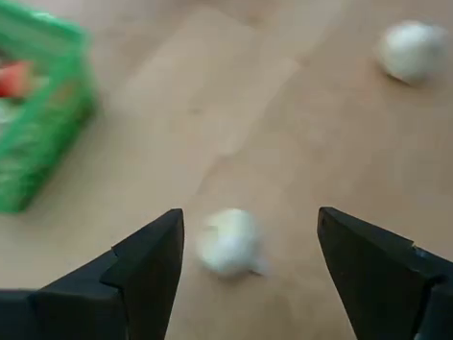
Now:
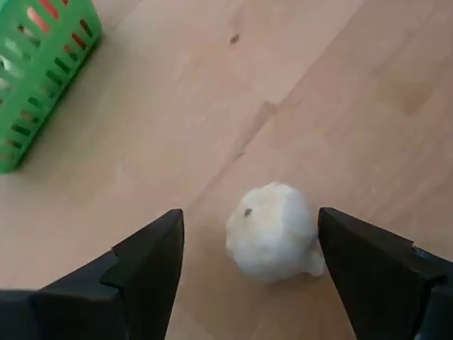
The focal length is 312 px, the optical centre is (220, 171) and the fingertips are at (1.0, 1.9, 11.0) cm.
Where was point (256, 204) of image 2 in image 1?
[219, 222]
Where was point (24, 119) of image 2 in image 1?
[36, 169]
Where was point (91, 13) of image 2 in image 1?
[90, 92]
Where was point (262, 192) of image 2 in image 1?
[222, 215]
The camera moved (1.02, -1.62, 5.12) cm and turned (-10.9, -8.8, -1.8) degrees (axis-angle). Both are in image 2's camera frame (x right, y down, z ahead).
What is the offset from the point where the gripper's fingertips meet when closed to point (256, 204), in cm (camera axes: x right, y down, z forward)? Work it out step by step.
In image 1: (219, 222)
Lens distortion: small
Corrected for the turn = (219, 222) rotated by (10.9, 8.8, 1.8) degrees = (266, 163)
Parallax in y = 163 - 204 = -41 px
Pixels from centre = 163 - 171 = -8 px
Depth = (focal length * move down - pixels from centre * move ahead) / parallax = (312 * (-1.62) - (-8) * 5.12) / (-41) = (-505.44 - (-40.96)) / (-41) = -464.48 / (-41) = 11.3 cm
Right of the camera = (x - centre x) * depth / focal length = (256 - 220) * 11.3 / 312 = 1.3 cm
Down from the camera = (y - centre y) * depth / focal length = (204 - 171) * 11.3 / 312 = 1.2 cm
From the fingertips = (right, down, depth) - fingertips = (1.3, 1.2, 11.3) - (1.0, 1.9, 11.0) = (0.3, -0.7, 0.3) cm
Would the fingertips close on that exact spot? maybe
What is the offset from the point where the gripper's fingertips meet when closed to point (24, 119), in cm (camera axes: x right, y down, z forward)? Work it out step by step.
In image 1: (36, 169)
Lens distortion: small
Corrected for the turn = (36, 169) rotated by (10.9, 8.8, 1.8) degrees = (94, 106)
Parallax in x = 94 - 24 = 70 px
Pixels from centre = 94 - 220 = -126 px
Depth = (focal length * move right - pixels from centre * move ahead) / parallax = (312 * 1.02 - (-126) * 5.12) / 70 = (318.24 - (-645.12)) / 70 = 963.36 / 70 = 13.8 cm
Right of the camera = (x - centre x) * depth / focal length = (24 - 220) * 13.8 / 312 = -8.7 cm
Down from the camera = (y - centre y) * depth / focal length = (119 - 171) * 13.8 / 312 = -2.3 cm
From the fingertips = (right, down, depth) - fingertips = (-8.7, -2.3, 13.8) - (1.0, 1.9, 11.0) = (-9.7, -4.2, 2.8) cm
Would the fingertips close on that exact spot? no
